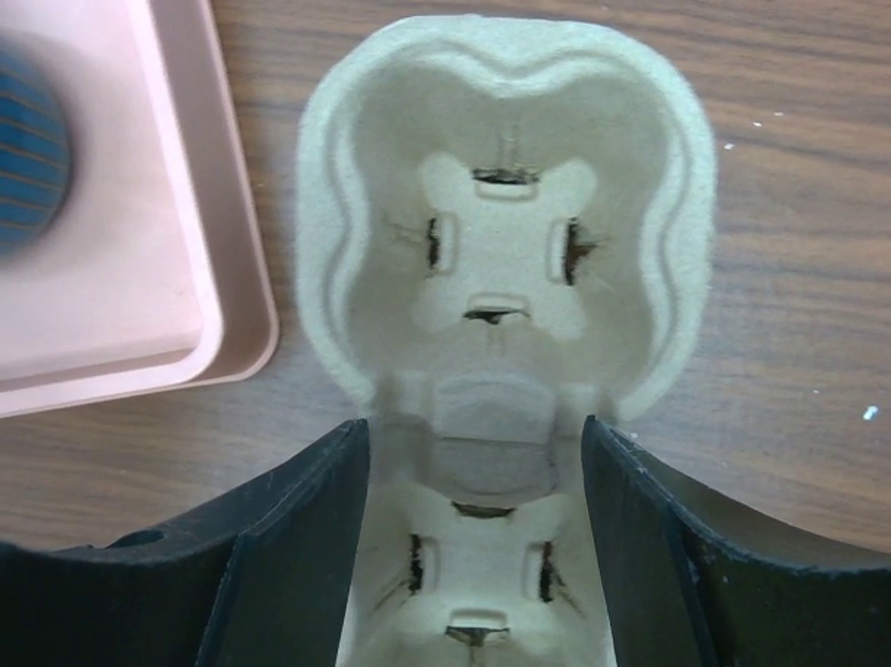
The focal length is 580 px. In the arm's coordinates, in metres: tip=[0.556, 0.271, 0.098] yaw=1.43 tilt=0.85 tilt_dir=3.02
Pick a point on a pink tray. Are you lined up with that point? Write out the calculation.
Pink tray: at (142, 293)
Going straight down, the gripper lands at: (473, 428)
Gap right in the image ≈ -0.120 m
Gap up in the image ≈ 0.040 m
Image right, in the arm's axes = (cos(yaw), sin(yaw)) = (cos(1.43), sin(1.43)) = (0.140, 0.990)
Image up, in the arm's axes = (-sin(yaw), cos(yaw)) = (-0.990, 0.140)
Move = gap right · image right + gap up · image up = -0.120 · (0.140, 0.990) + 0.040 · (-0.990, 0.140) = (-0.056, -0.113) m
Target = tip + move = (0.556, 0.271) + (-0.056, -0.113) = (0.500, 0.158) m
Length of the move = √((-0.056)² + (-0.113)²) = 0.126 m
Lined up (within 0.02 m)? 0.126 ≥ 0.02, so no
